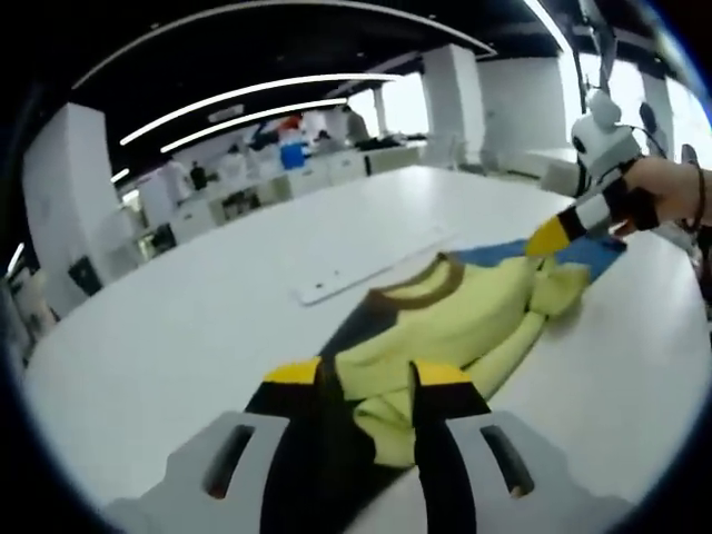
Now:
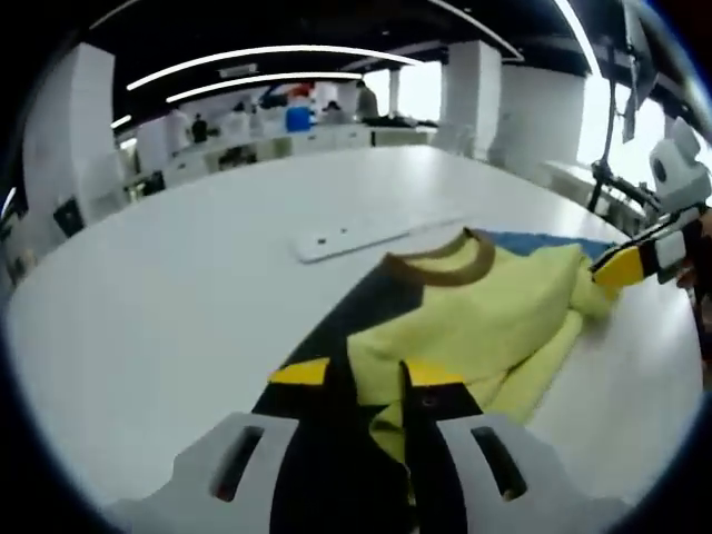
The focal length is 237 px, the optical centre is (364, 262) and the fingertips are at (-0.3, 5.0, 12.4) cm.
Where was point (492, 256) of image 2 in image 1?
[461, 274]
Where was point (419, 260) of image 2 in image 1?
[396, 290]
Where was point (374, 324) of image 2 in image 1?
[357, 344]
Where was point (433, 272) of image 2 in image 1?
[406, 298]
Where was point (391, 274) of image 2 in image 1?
[372, 305]
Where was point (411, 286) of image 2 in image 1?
[388, 312]
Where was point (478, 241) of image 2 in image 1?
[449, 263]
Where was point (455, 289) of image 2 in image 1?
[425, 309]
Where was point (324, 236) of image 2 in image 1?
[321, 281]
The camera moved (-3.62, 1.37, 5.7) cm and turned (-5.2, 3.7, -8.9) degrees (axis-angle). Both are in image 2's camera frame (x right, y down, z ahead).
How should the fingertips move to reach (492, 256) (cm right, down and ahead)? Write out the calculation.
In image 1: (461, 274)
Lens distortion: too large to triangulate
Depth by eye ≈ 22.6 cm
Right of the camera ≈ 13.6 cm
Down from the camera ≈ -0.6 cm
From the fingertips = (right, down, depth) - fingertips = (13.6, -0.6, 22.6) - (-0.3, 5.0, 12.4) = (13.9, -5.6, 10.2) cm
Between the fingers? no
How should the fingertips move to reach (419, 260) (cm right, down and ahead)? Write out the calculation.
In image 1: (396, 290)
Lens distortion: small
Without the rotation = (396, 290) rotated by (5.2, -3.7, 8.9) degrees = (377, 272)
Shift in x = 377 - 419 = -42 px
Pixels from centre = 377 - 364 = 13 px
Depth = (focal length * move right - pixels from centre * move ahead) / shift = (237 * (-3.62) - 13 * 5.7) / (-42) = (-857.94 - 74.1) / (-42) = -932.04 / (-42) = 22.2 cm
Right of the camera = (x - centre x) * depth / focal length = (419 - 364) * 22.2 / 237 = 5.2 cm
Down from the camera = (y - centre y) * depth / focal length = (260 - 262) * 22.2 / 237 = -0.2 cm
From the fingertips = (right, down, depth) - fingertips = (5.2, -0.2, 22.2) - (-0.3, 5.0, 12.4) = (5.5, -5.2, 9.8) cm
Between the fingers? no
